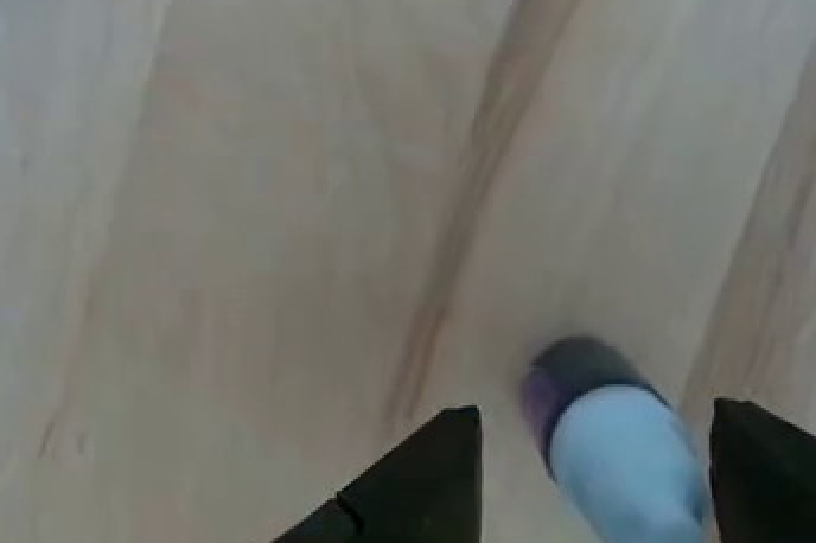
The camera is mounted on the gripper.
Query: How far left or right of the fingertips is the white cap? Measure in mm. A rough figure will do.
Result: right 3 mm
